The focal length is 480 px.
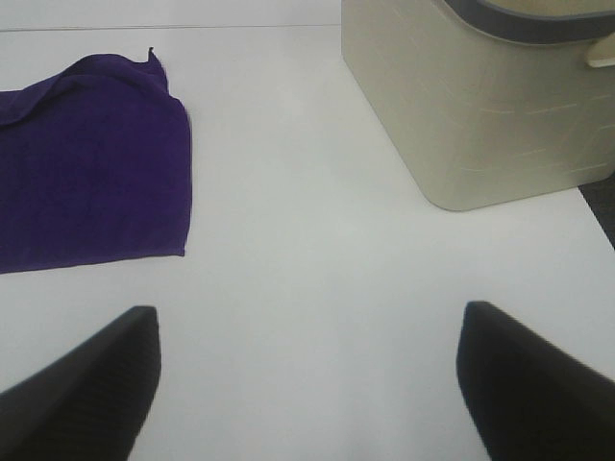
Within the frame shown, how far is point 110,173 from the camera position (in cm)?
48.2

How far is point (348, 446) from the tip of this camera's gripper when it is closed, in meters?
0.25

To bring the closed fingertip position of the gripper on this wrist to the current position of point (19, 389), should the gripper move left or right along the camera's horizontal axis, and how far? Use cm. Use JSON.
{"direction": "left", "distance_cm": 4.8}

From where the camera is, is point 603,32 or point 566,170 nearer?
point 603,32

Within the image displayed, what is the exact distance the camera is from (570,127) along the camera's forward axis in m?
0.41

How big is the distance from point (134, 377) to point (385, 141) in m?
0.46

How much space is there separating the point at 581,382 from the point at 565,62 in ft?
1.05

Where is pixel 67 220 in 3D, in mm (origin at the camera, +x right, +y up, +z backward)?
(-220, -6, -444)

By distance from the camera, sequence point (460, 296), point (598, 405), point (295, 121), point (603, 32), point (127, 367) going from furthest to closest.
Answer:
1. point (295, 121)
2. point (460, 296)
3. point (603, 32)
4. point (127, 367)
5. point (598, 405)

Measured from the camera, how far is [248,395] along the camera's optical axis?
351mm

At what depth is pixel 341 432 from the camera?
1.105ft

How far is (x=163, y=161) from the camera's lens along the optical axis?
497 mm

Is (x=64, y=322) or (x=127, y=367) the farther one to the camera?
(x=64, y=322)

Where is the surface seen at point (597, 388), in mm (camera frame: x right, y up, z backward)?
(47, -28, -79)

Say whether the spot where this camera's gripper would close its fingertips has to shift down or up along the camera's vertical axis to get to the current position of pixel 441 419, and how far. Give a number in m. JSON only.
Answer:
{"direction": "down", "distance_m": 0.115}

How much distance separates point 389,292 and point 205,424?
0.584 feet

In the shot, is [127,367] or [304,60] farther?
[304,60]

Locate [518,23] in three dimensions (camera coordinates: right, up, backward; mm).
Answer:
(134, 121, -308)

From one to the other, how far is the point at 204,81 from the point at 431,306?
1.290 ft

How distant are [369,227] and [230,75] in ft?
0.96

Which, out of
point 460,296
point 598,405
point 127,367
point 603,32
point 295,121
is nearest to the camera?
point 598,405

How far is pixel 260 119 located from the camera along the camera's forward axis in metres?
0.56

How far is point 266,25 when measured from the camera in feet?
2.28

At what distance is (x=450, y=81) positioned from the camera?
14.84 inches

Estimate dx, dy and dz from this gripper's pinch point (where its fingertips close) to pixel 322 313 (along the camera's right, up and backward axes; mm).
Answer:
(12, -51, -275)

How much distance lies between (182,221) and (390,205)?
7.94 inches

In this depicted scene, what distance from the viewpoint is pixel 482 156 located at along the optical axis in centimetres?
40.5
